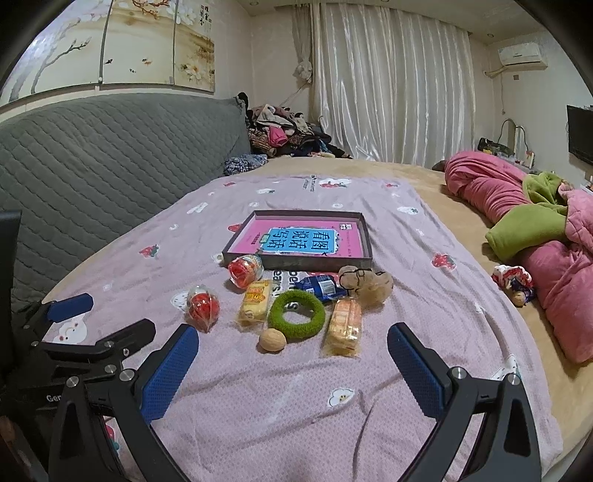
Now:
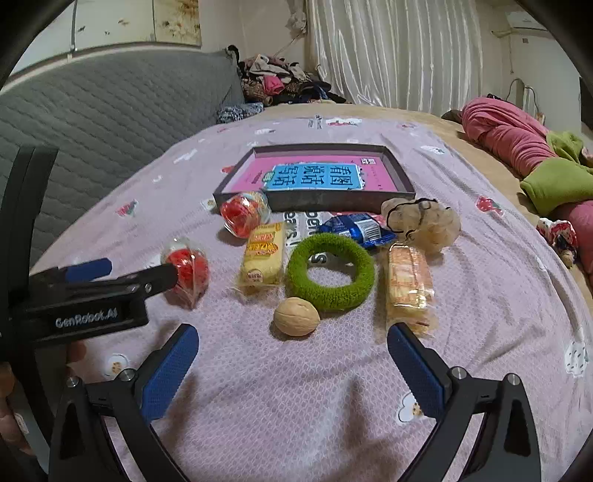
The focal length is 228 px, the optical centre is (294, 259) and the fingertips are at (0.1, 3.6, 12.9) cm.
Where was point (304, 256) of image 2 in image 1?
[281, 304]
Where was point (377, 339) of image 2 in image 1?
[320, 356]
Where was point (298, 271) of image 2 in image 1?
[276, 313]
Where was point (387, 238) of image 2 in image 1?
[340, 293]
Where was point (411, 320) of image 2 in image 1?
[342, 345]
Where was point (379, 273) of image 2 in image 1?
[330, 317]
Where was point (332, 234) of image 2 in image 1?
[301, 290]
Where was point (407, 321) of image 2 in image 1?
[340, 346]
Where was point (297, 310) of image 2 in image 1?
[272, 335]
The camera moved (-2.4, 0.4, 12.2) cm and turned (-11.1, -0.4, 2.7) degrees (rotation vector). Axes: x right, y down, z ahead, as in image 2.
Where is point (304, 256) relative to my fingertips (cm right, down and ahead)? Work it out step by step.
In image 1: (281, 304)
Lens distortion: small
Without the rotation = (281, 304) rotated by (11.1, 0.4, -2.7) degrees = (284, 260)
Parallax in x = 284 - 304 = -20 px
Pixels from centre = 284 - 294 = -10 px
Depth = (focal length · move right - pixels from centre · move ahead) / parallax = (228 · (-2.4) - (-10) · 12.2) / (-20) = (-547.2 - (-122)) / (-20) = -425.2 / (-20) = 21.3 cm
Right of the camera = (x - centre x) · depth / focal length = (304 - 294) · 21.3 / 228 = 0.9 cm
Down from the camera = (y - centre y) · depth / focal length = (256 - 259) · 21.3 / 228 = -0.3 cm
From the fingertips = (right, down, depth) - fingertips = (0.9, -0.3, 21.3) - (0.1, 3.6, 12.9) = (0.8, -3.9, 8.4) cm
Would closing now pinch that exact spot? no
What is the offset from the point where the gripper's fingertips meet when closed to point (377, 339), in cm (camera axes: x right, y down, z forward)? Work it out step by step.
In image 1: (320, 356)
Lens distortion: small
Without the rotation = (320, 356) rotated by (11.1, 0.4, -2.7) degrees = (323, 306)
Parallax in x = 323 - 377 = -54 px
Pixels from centre = 323 - 294 = 29 px
Depth = (focal length · move right - pixels from centre · move ahead) / parallax = (228 · (-2.4) - 29 · 12.2) / (-54) = (-547.2 - 353.8) / (-54) = -901 / (-54) = 16.7 cm
Right of the camera ≈ 6.7 cm
Down from the camera ≈ 6.5 cm
From the fingertips = (right, down, depth) - fingertips = (6.7, 6.5, 16.7) - (0.1, 3.6, 12.9) = (6.6, 2.9, 3.8) cm
Would closing now pinch that exact spot? no
